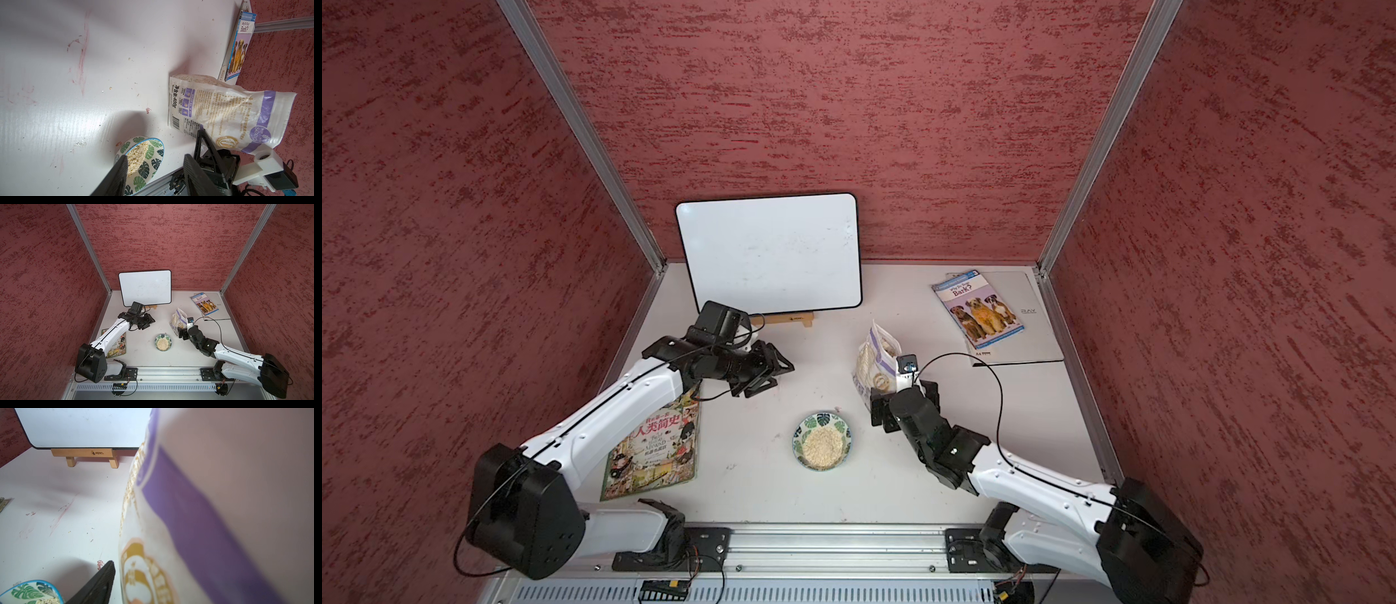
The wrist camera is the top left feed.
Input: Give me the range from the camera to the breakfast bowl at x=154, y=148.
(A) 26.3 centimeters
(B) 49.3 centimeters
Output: (A)
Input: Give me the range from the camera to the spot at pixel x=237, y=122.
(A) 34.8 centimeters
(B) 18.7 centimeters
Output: (B)
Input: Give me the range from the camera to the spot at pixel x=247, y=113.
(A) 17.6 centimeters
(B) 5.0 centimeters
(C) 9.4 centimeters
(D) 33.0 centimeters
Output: (A)
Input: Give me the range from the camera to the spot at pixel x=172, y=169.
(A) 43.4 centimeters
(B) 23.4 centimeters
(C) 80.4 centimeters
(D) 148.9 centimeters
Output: (A)
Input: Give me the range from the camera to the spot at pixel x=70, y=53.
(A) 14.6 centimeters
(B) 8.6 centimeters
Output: (A)
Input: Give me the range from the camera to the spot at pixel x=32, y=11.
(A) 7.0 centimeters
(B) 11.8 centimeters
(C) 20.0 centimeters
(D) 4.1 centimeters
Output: (B)
